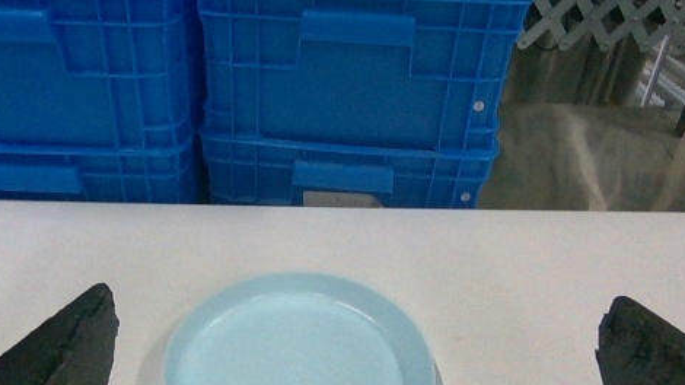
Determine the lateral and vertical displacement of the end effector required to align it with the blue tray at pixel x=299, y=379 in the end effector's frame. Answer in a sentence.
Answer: The gripper should go 15 millimeters left and 255 millimeters down.
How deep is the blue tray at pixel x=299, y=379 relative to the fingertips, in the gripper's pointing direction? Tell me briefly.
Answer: 203 millimeters along the approach axis.
